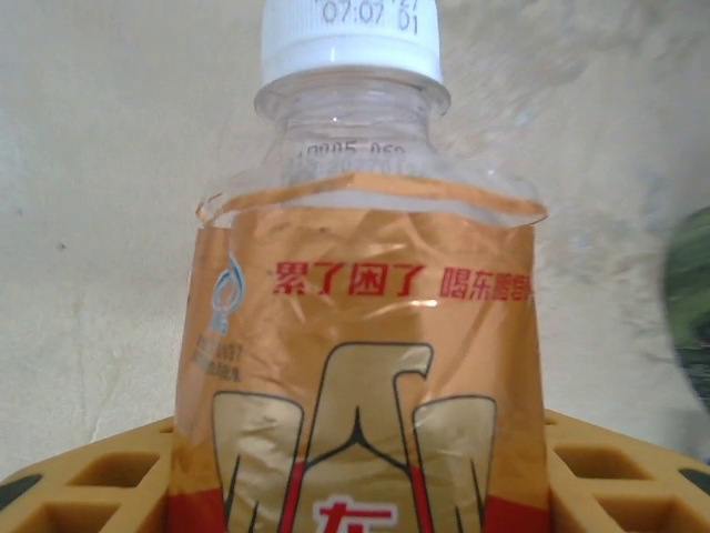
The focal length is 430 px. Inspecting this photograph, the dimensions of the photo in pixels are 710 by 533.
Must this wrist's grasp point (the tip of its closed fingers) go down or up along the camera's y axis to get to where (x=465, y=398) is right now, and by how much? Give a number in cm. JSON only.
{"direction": "up", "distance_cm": 1.8}

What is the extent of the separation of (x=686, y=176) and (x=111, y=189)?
1.294ft

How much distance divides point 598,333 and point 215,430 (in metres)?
0.275

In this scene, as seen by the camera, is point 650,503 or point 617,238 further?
point 617,238

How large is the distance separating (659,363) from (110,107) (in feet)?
1.180

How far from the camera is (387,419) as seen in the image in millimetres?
50

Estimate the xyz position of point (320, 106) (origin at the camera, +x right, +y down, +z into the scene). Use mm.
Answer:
(-5, -25, 68)

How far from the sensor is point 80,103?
22.4 centimetres

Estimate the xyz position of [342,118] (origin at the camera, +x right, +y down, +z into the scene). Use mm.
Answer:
(-1, -22, 66)

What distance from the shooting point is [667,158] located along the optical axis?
0.328 meters

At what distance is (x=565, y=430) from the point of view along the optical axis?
0.073 meters

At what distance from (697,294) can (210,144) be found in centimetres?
30.5

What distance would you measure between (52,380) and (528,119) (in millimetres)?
319

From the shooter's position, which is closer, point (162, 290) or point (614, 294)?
point (162, 290)

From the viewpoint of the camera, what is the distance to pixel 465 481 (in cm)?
4.9

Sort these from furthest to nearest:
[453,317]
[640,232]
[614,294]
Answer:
[640,232], [614,294], [453,317]

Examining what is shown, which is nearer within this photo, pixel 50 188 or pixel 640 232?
pixel 50 188

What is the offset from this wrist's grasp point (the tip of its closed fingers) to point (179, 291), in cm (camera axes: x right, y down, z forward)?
(-8.5, -2.1, 11.8)

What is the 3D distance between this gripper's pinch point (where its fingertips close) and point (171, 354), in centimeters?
13.9

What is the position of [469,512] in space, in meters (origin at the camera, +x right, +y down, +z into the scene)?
(0.015, 0.031, 0.054)

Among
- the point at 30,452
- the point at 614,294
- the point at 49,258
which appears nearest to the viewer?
the point at 30,452

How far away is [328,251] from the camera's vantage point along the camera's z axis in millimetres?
52

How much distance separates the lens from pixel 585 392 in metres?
0.254

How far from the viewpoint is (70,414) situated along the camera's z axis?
7.32 inches

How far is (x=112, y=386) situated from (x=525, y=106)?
306 mm

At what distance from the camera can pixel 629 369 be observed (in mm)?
266

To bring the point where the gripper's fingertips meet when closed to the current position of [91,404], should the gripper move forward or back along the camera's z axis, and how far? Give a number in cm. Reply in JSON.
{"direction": "forward", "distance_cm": 9.5}
